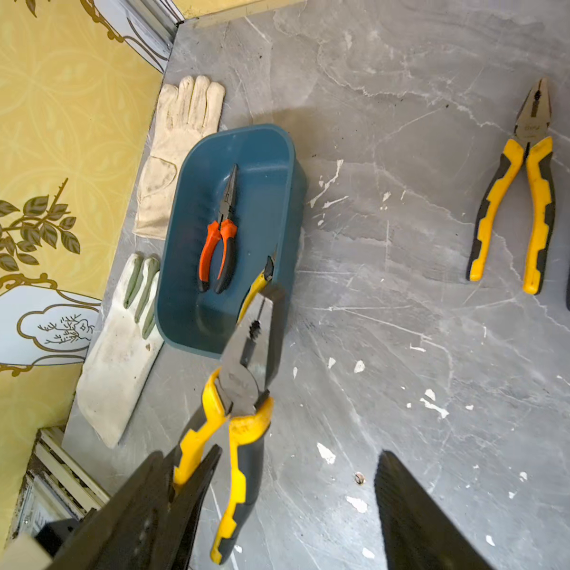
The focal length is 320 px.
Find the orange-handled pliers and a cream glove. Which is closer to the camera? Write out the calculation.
Orange-handled pliers: at (221, 230), depth ≈ 40.5 cm
Cream glove: at (189, 108), depth ≈ 50.5 cm
Depths: 40.5 < 50.5
Answer: orange-handled pliers
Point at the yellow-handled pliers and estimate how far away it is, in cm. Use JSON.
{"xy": [528, 147], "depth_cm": 27.4}
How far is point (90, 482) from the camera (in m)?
0.478
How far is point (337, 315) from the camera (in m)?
0.342
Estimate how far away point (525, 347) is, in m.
0.263
